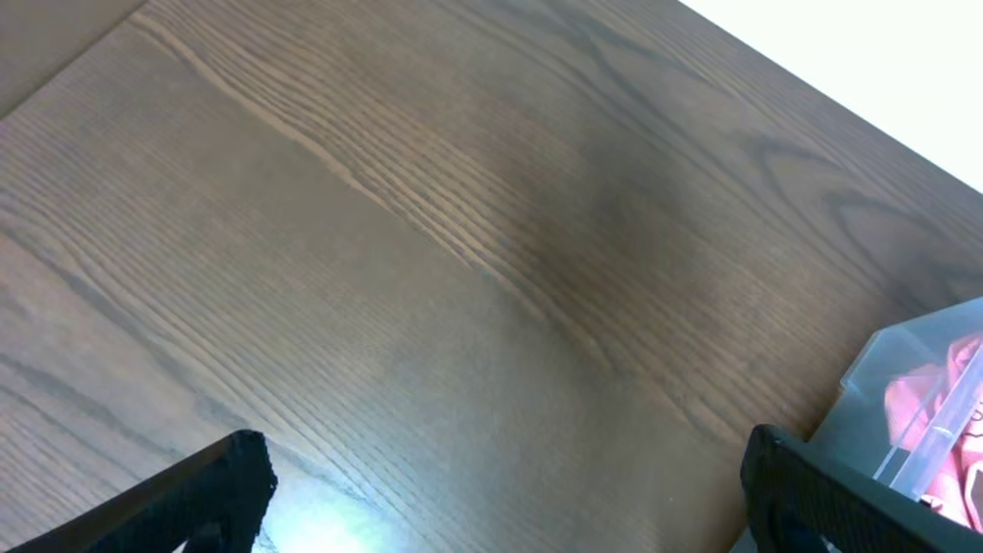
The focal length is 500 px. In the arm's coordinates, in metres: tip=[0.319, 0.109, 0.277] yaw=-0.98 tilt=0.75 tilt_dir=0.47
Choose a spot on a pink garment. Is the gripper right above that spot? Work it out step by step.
Pink garment: pixel (906, 392)
Going straight down, the gripper lands at: (447, 430)
Error right in the image ≈ 0.307 m
Error up in the image ≈ 0.027 m
Image right, in the arm's axes = (cos(yaw), sin(yaw)) = (cos(-0.98), sin(-0.98)) = (0.557, -0.830)
Image up, in the arm's axes = (-sin(yaw), cos(yaw)) = (0.830, 0.557)
Move = error right × image right + error up × image up = 0.307 × (0.557, -0.830) + 0.027 × (0.830, 0.557) = (0.193, -0.240) m
Goal = tip + move = (0.319, 0.109) + (0.193, -0.240) = (0.512, -0.131) m
Distance to move = √(0.193² + (-0.240)²) = 0.308 m
Lined up (within 0.02 m)? 0.308 ≥ 0.02, so no
